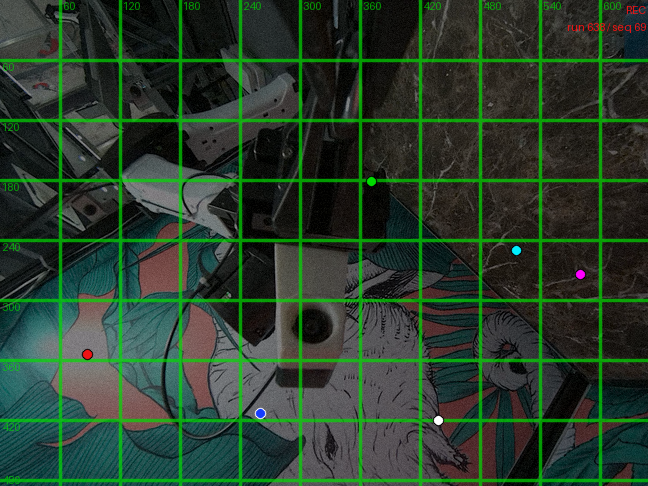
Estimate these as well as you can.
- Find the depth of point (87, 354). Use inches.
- around 24.8 inches
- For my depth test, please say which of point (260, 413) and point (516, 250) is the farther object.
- point (260, 413)
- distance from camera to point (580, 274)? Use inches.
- around 15.6 inches
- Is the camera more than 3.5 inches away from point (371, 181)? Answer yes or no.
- yes
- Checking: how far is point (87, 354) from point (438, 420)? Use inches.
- around 29.9 inches
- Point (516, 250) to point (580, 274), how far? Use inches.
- around 4.0 inches
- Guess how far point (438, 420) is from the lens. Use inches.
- around 21.9 inches
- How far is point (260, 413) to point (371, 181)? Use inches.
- around 21.8 inches
